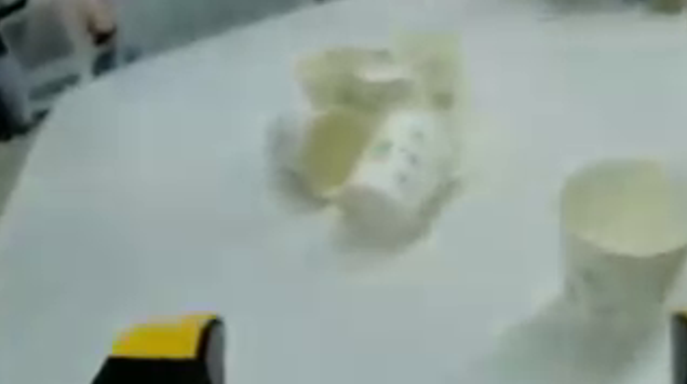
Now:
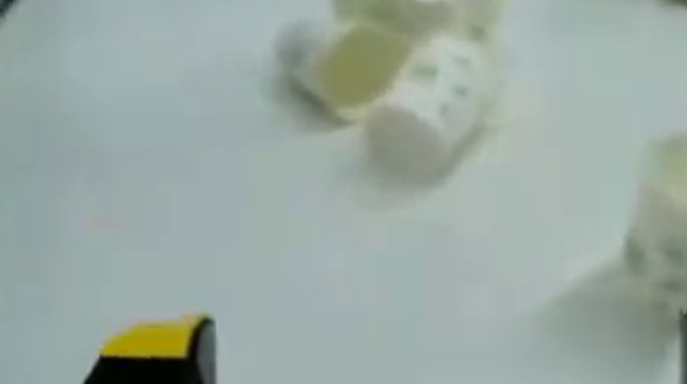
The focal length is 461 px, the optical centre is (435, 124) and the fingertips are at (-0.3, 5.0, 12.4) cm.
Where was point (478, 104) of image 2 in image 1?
[435, 167]
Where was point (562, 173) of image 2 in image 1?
[525, 216]
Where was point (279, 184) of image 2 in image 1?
[274, 263]
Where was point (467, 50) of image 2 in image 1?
[423, 120]
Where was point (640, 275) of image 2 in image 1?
[577, 306]
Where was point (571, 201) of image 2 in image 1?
[530, 243]
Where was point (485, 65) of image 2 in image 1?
[440, 130]
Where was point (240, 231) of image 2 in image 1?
[243, 306]
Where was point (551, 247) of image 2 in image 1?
[507, 289]
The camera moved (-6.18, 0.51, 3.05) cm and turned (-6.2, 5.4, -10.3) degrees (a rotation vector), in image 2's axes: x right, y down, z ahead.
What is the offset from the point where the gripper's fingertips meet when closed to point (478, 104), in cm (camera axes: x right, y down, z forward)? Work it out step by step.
Match in image 1: (435, 167)
Lens distortion: small
With the camera's turn undone = (435, 167) rotated by (6.2, -5.4, 10.3) degrees = (388, 113)
Disparity in x = 388 - 478 = -90 px
Pixels from centre = 388 - 435 = -47 px
Depth = (focal length * move right - pixels from centre * move ahead) / disparity = (461 * (-6.18) - (-47) * 3.05) / (-90) = (-2848.98 - (-143.35)) / (-90) = -2705.63 / (-90) = 30.1 cm
Right of the camera = (x - centre x) * depth / focal length = (478 - 435) * 30.1 / 461 = 2.8 cm
Down from the camera = (y - centre y) * depth / focal length = (104 - 124) * 30.1 / 461 = -1.3 cm
From the fingertips = (right, down, depth) - fingertips = (2.8, -1.3, 30.1) - (-0.3, 5.0, 12.4) = (3.1, -6.3, 17.7) cm
Between the fingers? no
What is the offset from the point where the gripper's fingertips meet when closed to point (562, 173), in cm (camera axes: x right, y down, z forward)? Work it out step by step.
Match in image 1: (525, 216)
Lens distortion: small
With the camera's turn undone = (525, 216) rotated by (6.2, -5.4, 10.3) degrees = (467, 175)
Disparity in x = 467 - 562 = -95 px
Pixels from centre = 467 - 435 = 32 px
Depth = (focal length * move right - pixels from centre * move ahead) / disparity = (461 * (-6.18) - 32 * 3.05) / (-95) = (-2848.98 - 97.6) / (-95) = -2946.58 / (-95) = 31.0 cm
Right of the camera: about 8.8 cm
Down from the camera: about 3.4 cm
From the fingertips = (right, down, depth) - fingertips = (8.8, 3.4, 31.0) - (-0.3, 5.0, 12.4) = (9.1, -1.6, 18.6) cm
Between the fingers? no
